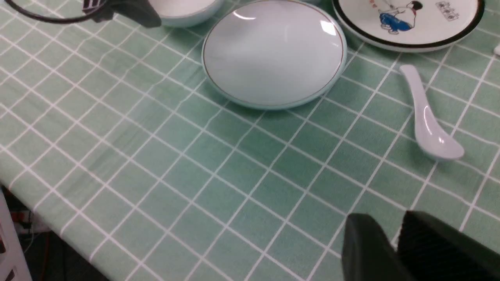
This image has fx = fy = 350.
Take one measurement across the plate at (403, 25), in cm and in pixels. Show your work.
True size ≈ 15.9 cm
Opposite edges: (344, 26), (476, 26)
Apparent size = 476 − 344 = 132 px
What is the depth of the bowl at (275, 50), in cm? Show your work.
True size ≈ 18.3 cm
Opposite edges: (202, 54), (346, 54)
Apparent size = 346 − 202 = 144 px
Depth = focal length × true size ÷ apparent size = 350 × 18.3 ÷ 144 = 44.5 cm
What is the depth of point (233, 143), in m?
0.418
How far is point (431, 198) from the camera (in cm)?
36.9
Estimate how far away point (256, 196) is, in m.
0.385
